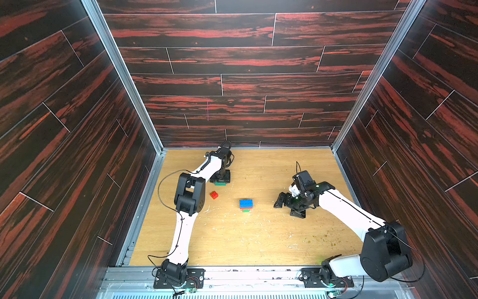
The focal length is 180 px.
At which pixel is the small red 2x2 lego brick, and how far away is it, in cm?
(213, 194), 98.5 cm
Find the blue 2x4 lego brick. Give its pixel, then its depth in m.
(244, 203), 0.890 m
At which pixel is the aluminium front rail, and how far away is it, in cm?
(117, 283), 74.2 cm
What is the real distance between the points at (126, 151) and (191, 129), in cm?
37.3
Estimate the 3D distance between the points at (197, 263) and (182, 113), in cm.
77.3
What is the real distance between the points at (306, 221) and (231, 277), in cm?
44.1
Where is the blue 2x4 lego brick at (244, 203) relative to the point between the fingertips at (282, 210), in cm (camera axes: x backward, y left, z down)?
-4.0, 17.7, -2.6
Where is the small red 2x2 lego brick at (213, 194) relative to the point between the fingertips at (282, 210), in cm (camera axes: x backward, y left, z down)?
-13.5, 34.0, -5.4
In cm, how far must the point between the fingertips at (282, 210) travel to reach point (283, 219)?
9.3
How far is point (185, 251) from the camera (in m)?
0.675
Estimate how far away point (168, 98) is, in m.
0.974
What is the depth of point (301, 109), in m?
1.015
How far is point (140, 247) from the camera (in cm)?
83.5
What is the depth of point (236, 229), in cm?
88.5
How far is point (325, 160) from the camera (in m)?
1.168
